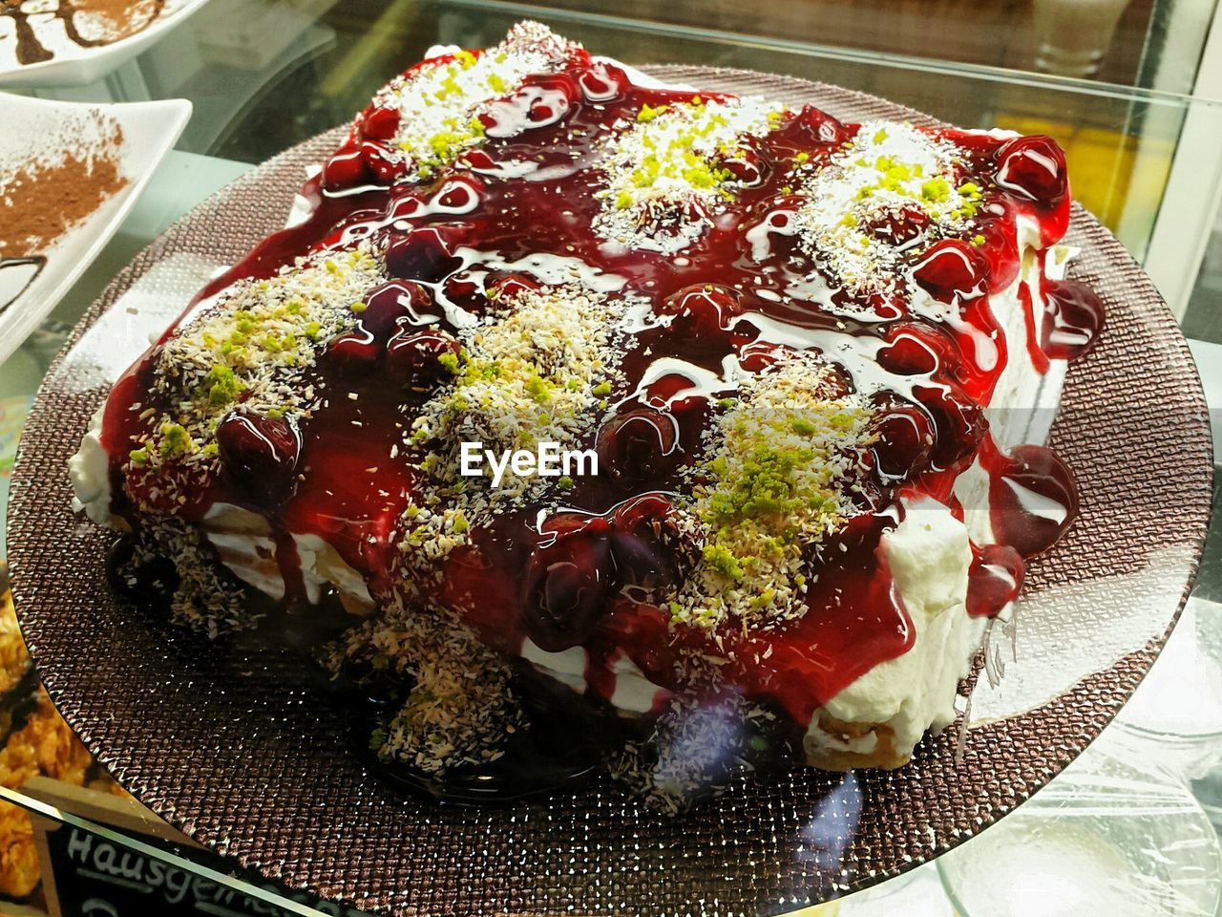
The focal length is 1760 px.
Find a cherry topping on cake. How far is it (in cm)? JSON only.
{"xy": [568, 585], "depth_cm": 38.4}
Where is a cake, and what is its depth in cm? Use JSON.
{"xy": [620, 426], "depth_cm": 40.5}
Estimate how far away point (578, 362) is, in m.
0.428
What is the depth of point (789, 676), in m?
0.382
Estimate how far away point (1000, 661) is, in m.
0.422
